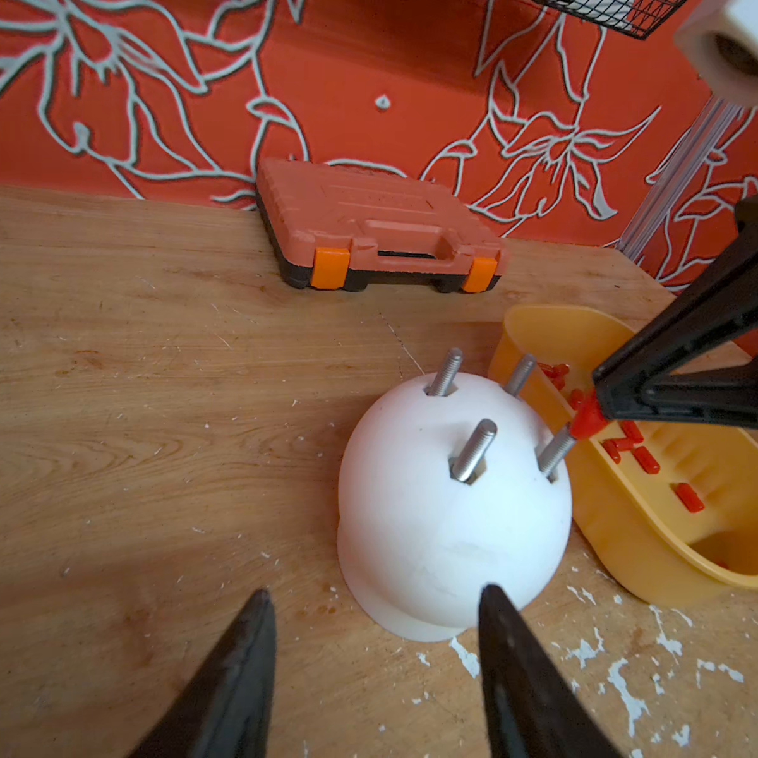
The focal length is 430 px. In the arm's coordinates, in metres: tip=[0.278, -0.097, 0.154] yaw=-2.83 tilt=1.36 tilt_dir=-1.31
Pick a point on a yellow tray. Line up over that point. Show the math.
Yellow tray: at (678, 556)
Going straight down, the gripper lands at: (291, 755)
Gap right in the picture ≈ 0.200 m
Gap up in the picture ≈ 0.080 m
Picture right, in the arm's axes = (cos(yaw), sin(yaw)) = (cos(-2.83), sin(-2.83)) = (-0.952, -0.307)
Picture up, in the arm's axes = (-sin(yaw), cos(yaw)) = (0.307, -0.952)
Move = gap right × picture right + gap up × picture up = 0.200 × (-0.952, -0.307) + 0.080 × (0.307, -0.952) = (-0.166, -0.138) m
New position = tip + move = (0.278, -0.097) + (-0.166, -0.138) = (0.112, -0.235) m
Distance to move = √((-0.166)² + (-0.138)²) = 0.216 m
Lined up before moving (within 0.02 m)? 0.216 ≥ 0.02, so no
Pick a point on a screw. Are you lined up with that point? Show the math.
Screw: at (463, 464)
Going straight down, the gripper lands at: (291, 755)
Gap right in the picture ≈ 0.044 m
Gap up in the picture ≈ 0.065 m
Picture right, in the arm's axes = (cos(yaw), sin(yaw)) = (cos(-2.83), sin(-2.83)) = (-0.952, -0.307)
Picture up, in the arm's axes = (-sin(yaw), cos(yaw)) = (0.307, -0.952)
Move = gap right × picture right + gap up × picture up = 0.044 × (-0.952, -0.307) + 0.065 × (0.307, -0.952) = (-0.022, -0.075) m
New position = tip + move = (0.278, -0.097) + (-0.022, -0.075) = (0.256, -0.172) m
Distance to move = √((-0.022)² + (-0.075)²) = 0.078 m
Lined up (within 0.02 m)? 0.078 ≥ 0.02, so no
